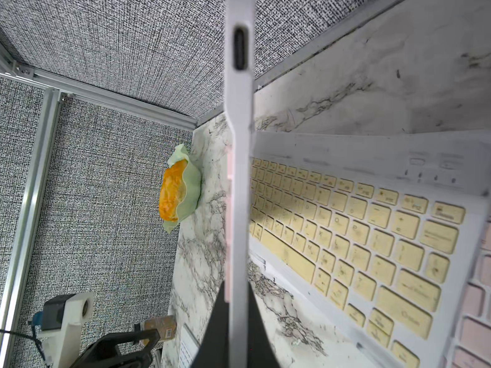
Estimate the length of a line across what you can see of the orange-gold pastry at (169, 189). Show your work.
True size ≈ 6.9 cm
Opposite edges: (160, 188), (186, 191)
Size in pixels = √((186 − 160)² + (191 − 188)²) = 26 px
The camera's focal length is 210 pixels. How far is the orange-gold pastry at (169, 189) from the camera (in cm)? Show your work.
Distance = focal length × true size / size in pixels = 210 × 6.9 / 26 = 55.7 cm
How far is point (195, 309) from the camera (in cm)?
48.8
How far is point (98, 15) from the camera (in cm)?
35.6
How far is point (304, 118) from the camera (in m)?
0.28
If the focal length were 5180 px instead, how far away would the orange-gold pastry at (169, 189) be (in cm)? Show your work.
Distance = focal length × true size / size in pixels = 5180 × 6.9 / 26 = 1374.7 cm
